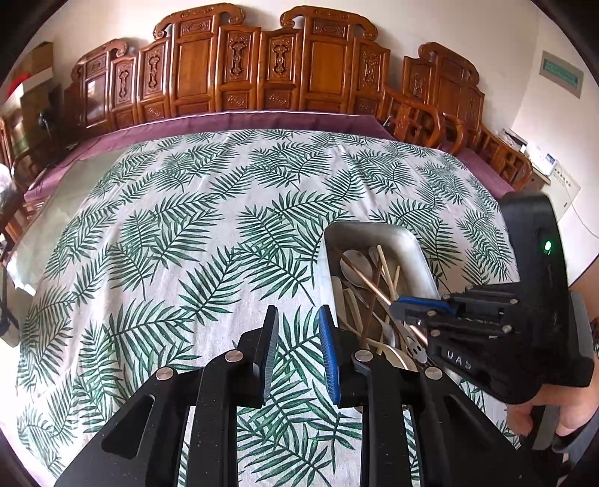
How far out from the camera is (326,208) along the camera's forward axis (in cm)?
36.3

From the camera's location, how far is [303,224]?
13.09 inches

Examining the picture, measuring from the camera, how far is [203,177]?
39.2 cm

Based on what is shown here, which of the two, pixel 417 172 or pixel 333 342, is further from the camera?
pixel 417 172

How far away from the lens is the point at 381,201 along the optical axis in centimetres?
39.3

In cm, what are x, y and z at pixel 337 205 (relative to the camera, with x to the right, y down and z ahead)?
(6.4, -8.3, 37.1)

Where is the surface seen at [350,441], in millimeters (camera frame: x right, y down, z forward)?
(49, 177, 163)

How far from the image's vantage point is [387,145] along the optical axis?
0.579 metres

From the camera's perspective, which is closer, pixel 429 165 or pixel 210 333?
pixel 210 333

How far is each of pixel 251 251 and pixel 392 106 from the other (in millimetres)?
1129

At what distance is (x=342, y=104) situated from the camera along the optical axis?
1033 millimetres

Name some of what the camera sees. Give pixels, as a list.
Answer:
- wall sign (561, 73)

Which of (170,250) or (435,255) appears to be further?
(435,255)

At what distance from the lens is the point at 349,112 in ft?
3.491

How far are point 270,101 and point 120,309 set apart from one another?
1.171 metres

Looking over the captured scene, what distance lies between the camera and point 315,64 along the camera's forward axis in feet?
2.910

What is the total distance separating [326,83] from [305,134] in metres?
0.722

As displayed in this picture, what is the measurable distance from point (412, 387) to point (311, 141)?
567mm
